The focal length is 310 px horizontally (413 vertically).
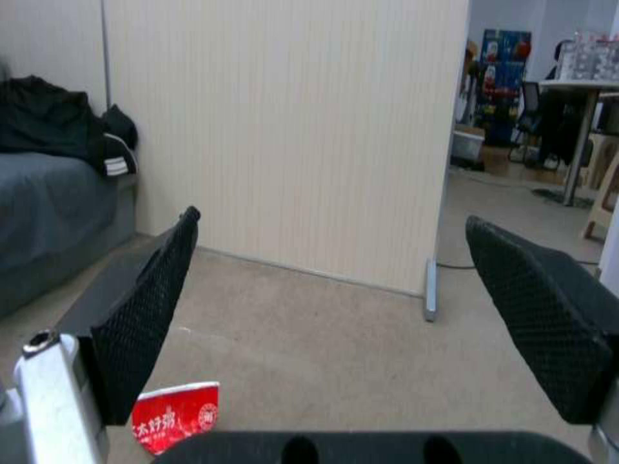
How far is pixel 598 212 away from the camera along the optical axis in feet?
5.28

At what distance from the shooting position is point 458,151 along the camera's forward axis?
3339 mm

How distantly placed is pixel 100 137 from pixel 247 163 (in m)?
0.53

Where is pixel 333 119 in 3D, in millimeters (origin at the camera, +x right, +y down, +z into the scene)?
(74, -285, 1059)

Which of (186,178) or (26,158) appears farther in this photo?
(186,178)

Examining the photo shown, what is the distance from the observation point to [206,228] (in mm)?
1246

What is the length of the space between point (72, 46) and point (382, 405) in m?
1.44

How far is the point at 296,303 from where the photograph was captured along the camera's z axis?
1.00 metres

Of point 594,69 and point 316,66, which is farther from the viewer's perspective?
point 594,69

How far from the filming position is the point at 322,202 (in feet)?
3.67

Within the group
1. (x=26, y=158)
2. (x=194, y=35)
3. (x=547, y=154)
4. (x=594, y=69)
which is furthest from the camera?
(x=547, y=154)

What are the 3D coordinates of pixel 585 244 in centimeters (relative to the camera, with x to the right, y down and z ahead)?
(146.5, 4.5, 168.4)

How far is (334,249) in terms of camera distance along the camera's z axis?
113.8cm

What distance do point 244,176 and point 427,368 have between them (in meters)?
0.77

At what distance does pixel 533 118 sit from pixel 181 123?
446.2 centimetres

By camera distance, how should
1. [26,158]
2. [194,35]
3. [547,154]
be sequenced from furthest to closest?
[547,154] → [194,35] → [26,158]

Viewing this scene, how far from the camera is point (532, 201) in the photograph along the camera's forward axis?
7.903 feet

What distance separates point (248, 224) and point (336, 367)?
0.58 m

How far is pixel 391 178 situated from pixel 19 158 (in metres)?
1.12

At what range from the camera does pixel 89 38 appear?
1.18 meters

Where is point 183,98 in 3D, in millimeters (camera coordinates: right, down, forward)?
(-472, -371, 1162)

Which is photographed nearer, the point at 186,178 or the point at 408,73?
the point at 408,73

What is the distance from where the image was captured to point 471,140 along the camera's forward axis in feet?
10.72
